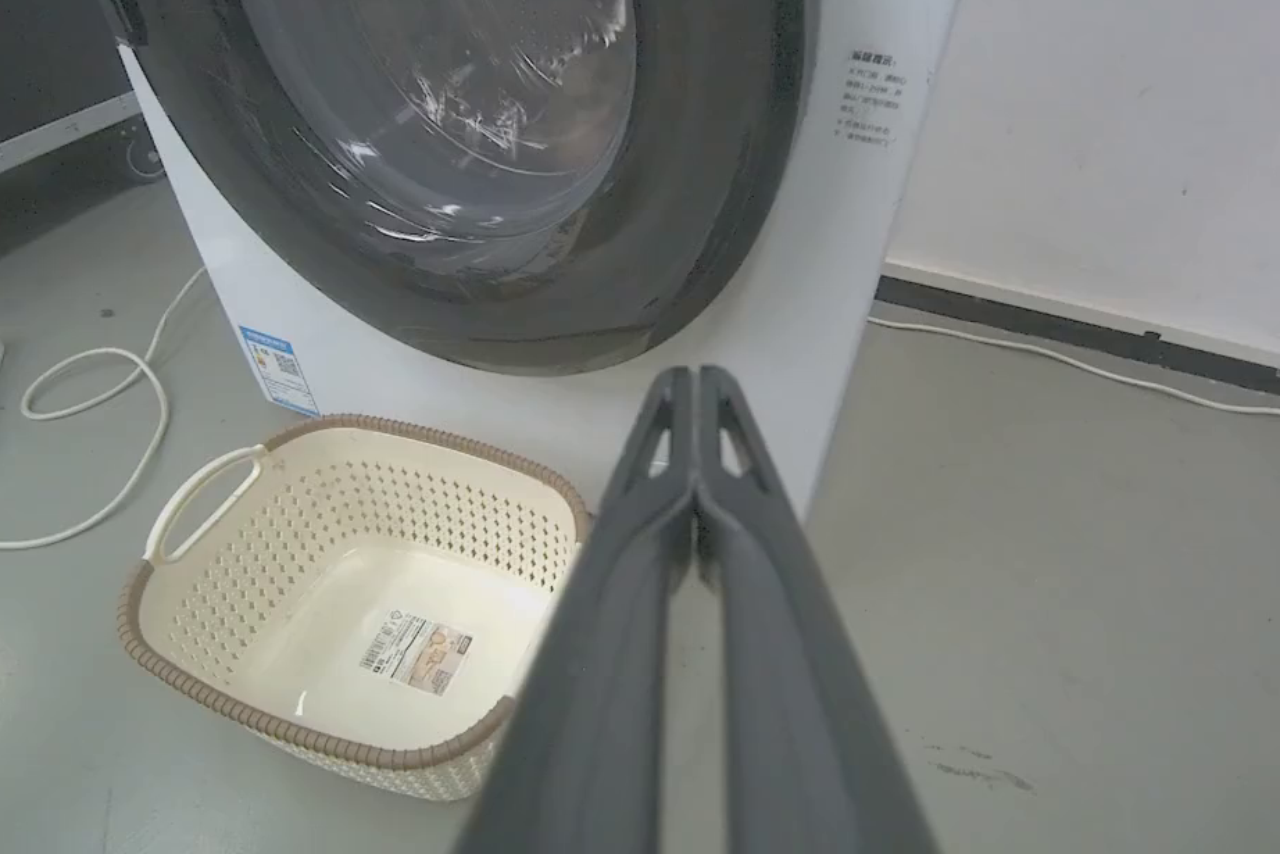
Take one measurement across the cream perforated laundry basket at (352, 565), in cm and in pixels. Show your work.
True span ~ 25.8 cm
Opposite edges: (278, 745), (410, 425)
Span in the image = sqrt((410 - 278)**2 + (745 - 425)**2) = 346 px
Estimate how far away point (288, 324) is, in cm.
65.8
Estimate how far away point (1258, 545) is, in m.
0.713
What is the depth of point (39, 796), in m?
0.484
